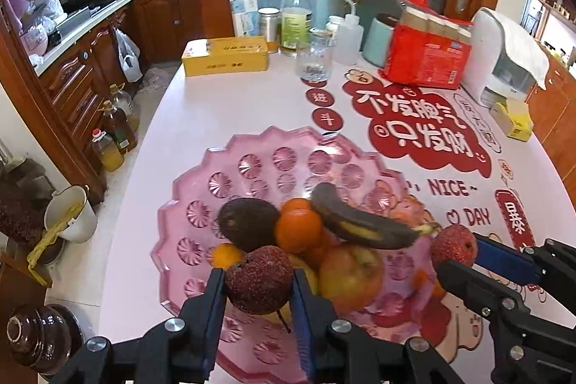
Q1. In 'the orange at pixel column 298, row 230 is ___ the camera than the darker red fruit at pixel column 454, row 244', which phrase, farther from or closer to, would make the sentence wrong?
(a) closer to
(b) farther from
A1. a

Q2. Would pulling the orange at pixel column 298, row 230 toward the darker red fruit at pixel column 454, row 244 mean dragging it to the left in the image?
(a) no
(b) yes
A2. a

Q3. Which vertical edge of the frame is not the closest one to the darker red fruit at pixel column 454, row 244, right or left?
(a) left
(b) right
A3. a

